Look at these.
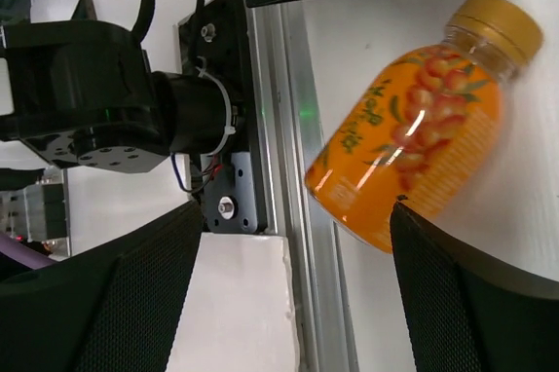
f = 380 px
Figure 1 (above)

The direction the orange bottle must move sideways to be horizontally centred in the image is left.
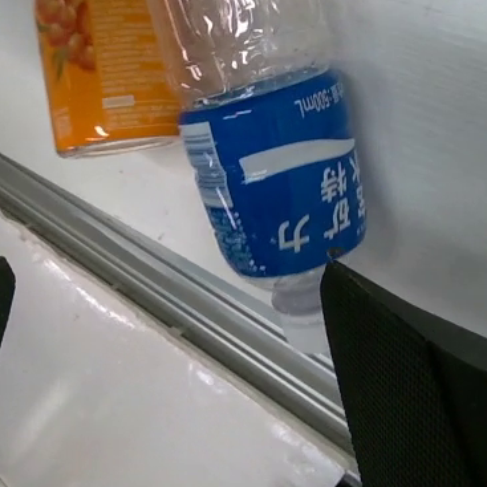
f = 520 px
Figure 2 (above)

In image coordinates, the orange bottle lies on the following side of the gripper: left.
